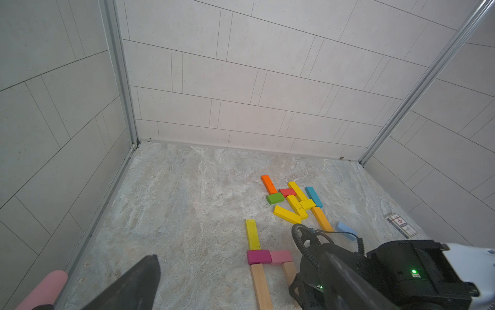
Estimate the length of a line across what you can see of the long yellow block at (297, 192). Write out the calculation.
Physical size ≈ 8.0 cm
Edge pixels: (290, 182), (303, 200)
Apparent size = √((303 − 290)² + (200 − 182)²) = 22 px
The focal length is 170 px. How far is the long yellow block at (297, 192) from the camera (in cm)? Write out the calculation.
Distance = focal length × physical size / apparent size = 170 × 8.0 / 22 = 61.8 cm
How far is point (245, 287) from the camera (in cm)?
39.0
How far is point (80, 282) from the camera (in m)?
0.336
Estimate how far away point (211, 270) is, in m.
0.399
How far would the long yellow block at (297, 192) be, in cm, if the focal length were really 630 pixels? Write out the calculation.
Distance = focal length × physical size / apparent size = 630 × 8.0 / 22 = 229.1 cm
